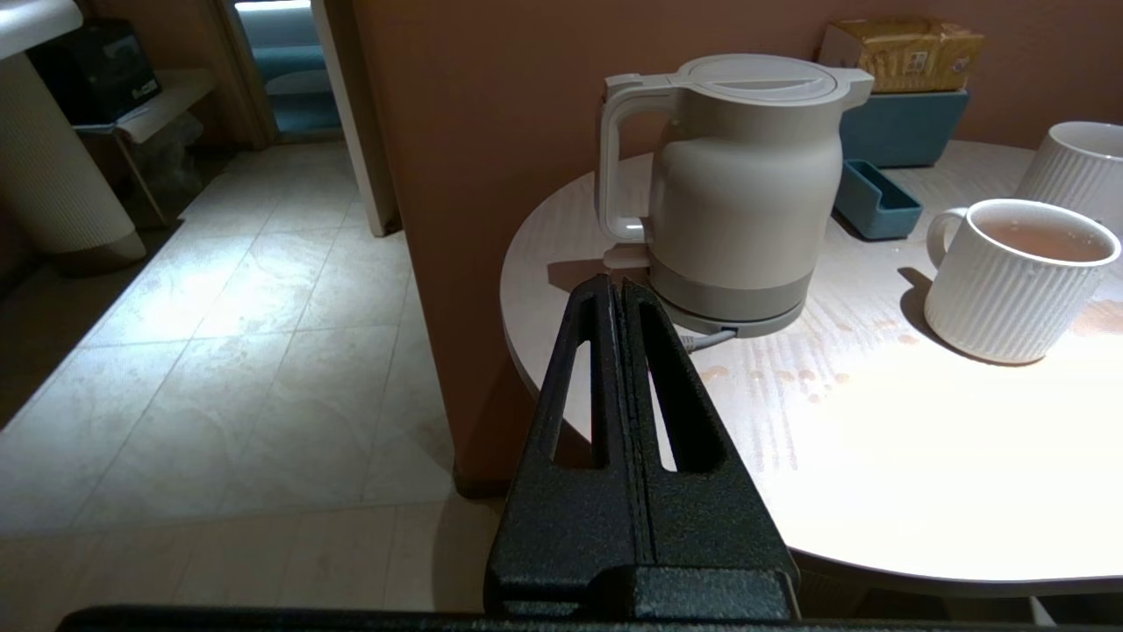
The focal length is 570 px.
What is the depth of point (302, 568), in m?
1.05
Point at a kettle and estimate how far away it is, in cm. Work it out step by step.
Location: (747, 184)
Edge pixels: (596, 178), (829, 215)
Size in the image = √((829 - 596)² + (215 - 178)²) = 236 px
Physical size ≈ 17.6 cm
Distance from the camera = focal length · physical size / size in the image = 570 · 17.6 / 236 = 42.5 cm
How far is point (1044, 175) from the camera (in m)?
0.54
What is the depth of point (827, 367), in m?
0.43
